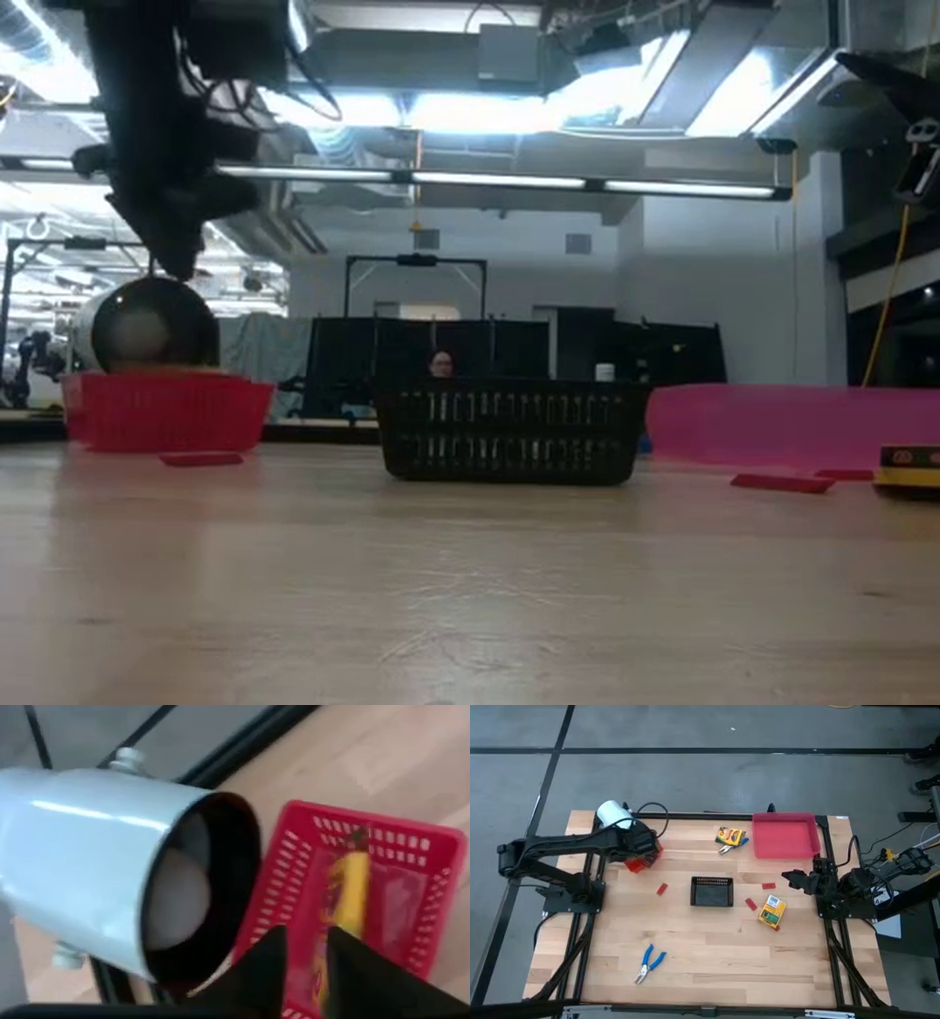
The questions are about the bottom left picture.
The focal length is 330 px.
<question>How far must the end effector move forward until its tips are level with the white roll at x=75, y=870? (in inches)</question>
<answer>Approximately 1.5 in.</answer>
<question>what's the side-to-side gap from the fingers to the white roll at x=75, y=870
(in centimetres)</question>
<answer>Left: 9.6 cm.</answer>
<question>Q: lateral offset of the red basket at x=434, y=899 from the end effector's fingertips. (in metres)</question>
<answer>Right: 0.086 m.</answer>
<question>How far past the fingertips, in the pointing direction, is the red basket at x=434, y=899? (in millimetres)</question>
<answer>Approximately 86 mm.</answer>
